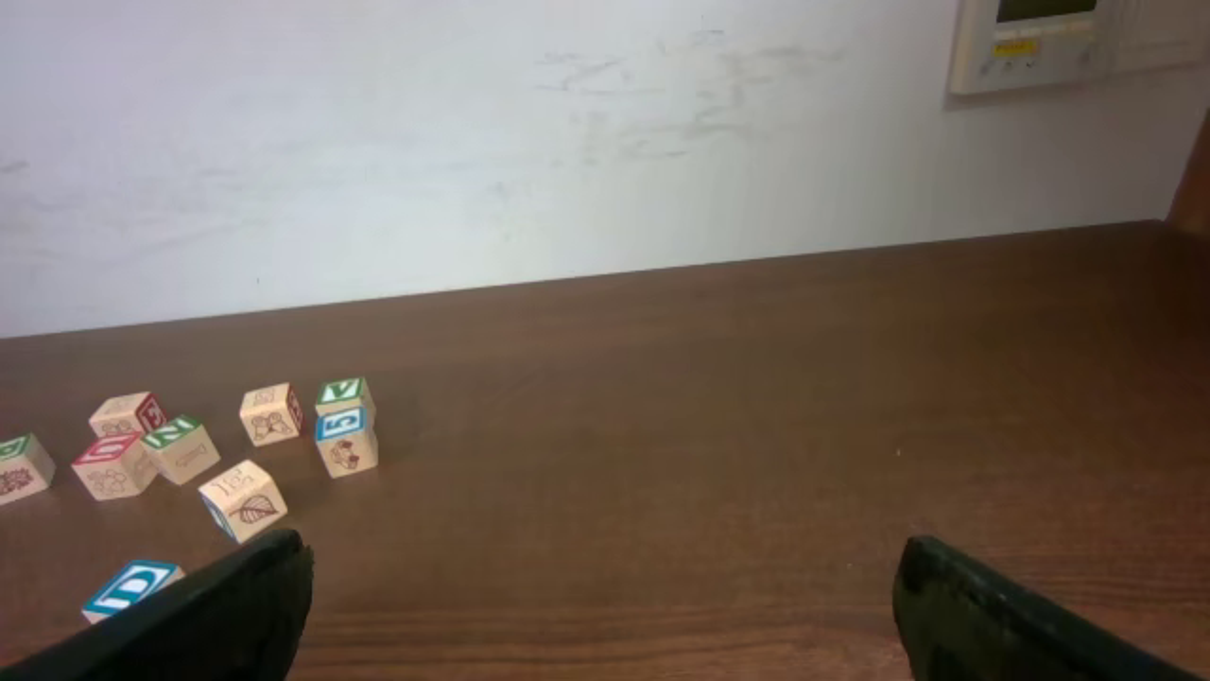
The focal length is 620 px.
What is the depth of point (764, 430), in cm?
38.8
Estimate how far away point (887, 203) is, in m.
0.60
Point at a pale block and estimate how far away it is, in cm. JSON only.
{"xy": [246, 504], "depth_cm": 34.4}
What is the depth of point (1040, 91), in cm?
54.7
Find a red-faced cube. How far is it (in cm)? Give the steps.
Position in the image: (116, 470)
Edges: (98, 441), (135, 494)
Size in the image = sqrt((135 - 98)^2 + (494 - 441)^2) = 65 px
True size ≈ 4.2 cm
Depth = focal length * true size / size in the image = 620 * 4.2 / 65 = 40.1 cm
